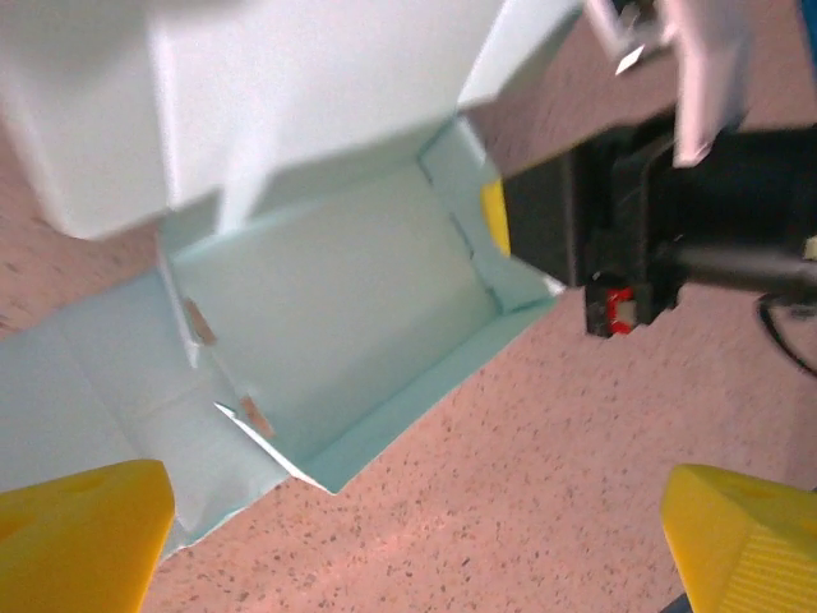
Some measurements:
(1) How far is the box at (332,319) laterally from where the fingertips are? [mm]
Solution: left: 39 mm
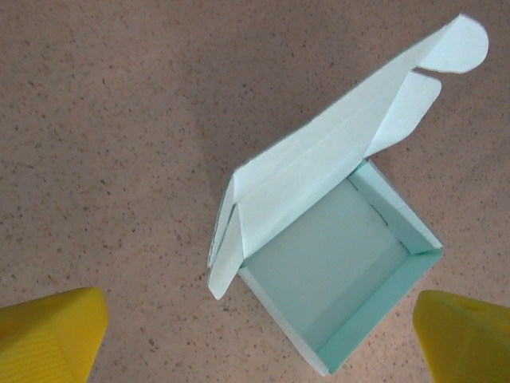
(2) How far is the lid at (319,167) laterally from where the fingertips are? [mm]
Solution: right: 38 mm
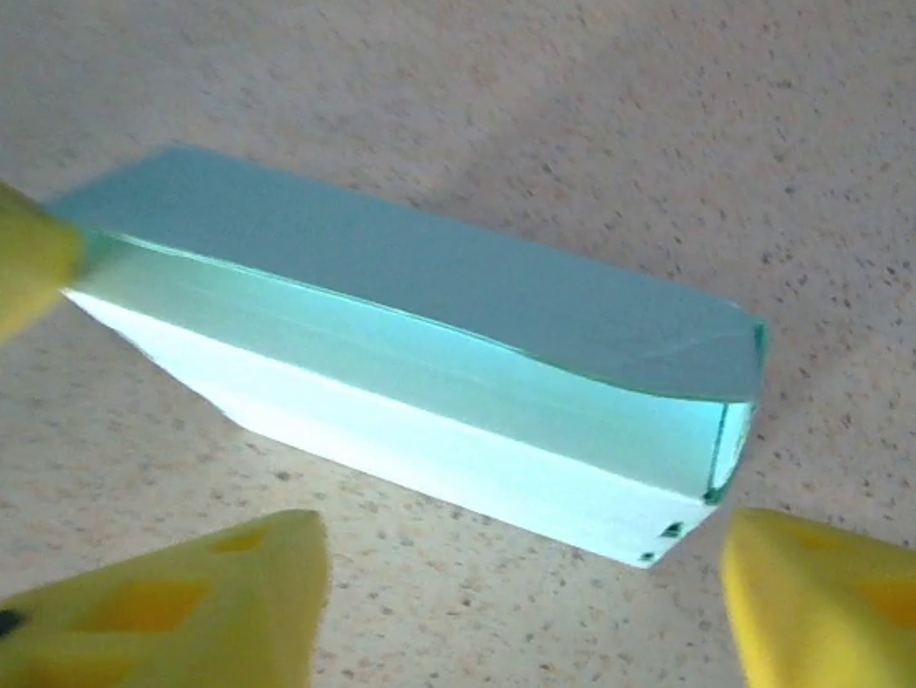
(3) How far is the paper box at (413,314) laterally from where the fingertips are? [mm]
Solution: left: 20 mm
